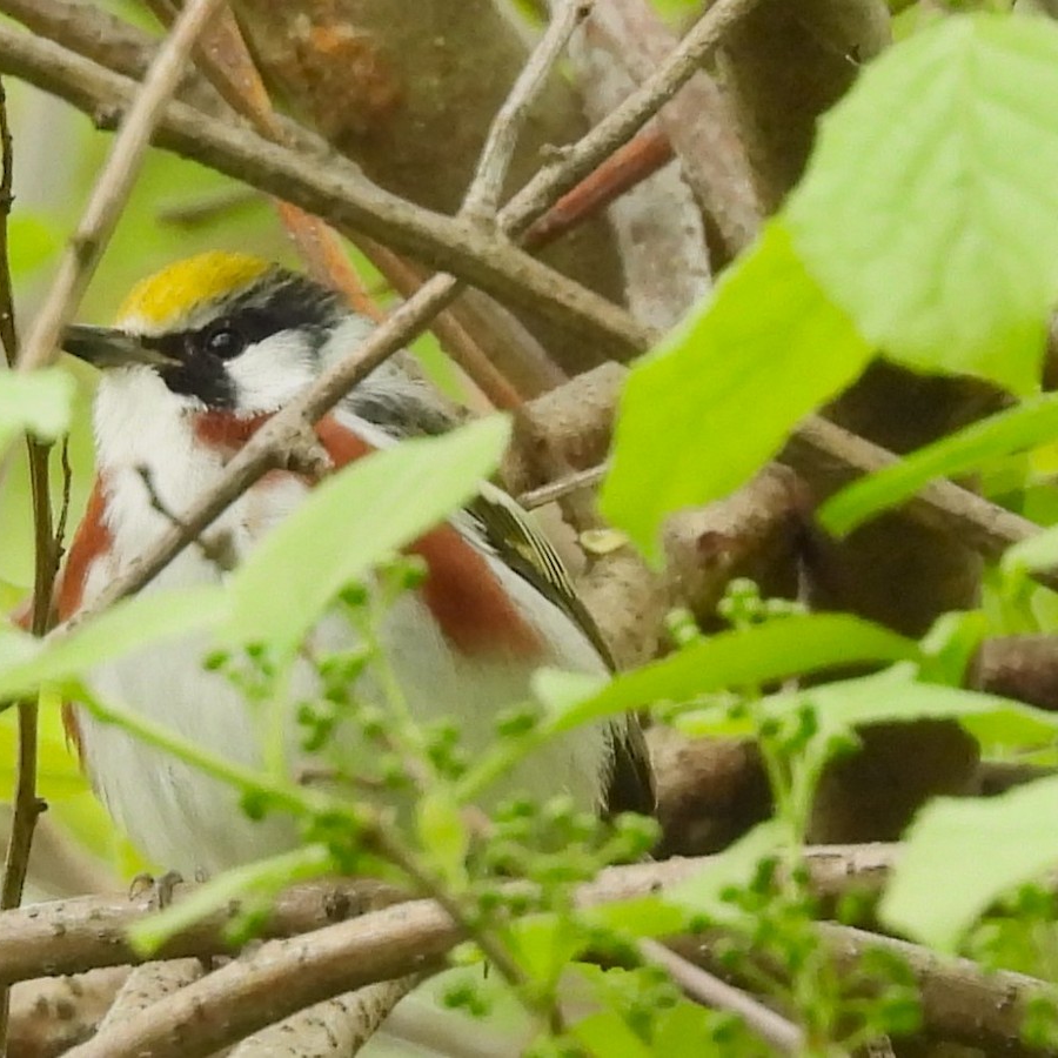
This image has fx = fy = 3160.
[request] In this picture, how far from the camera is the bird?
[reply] 0.284 meters
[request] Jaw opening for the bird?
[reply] 0.047 meters
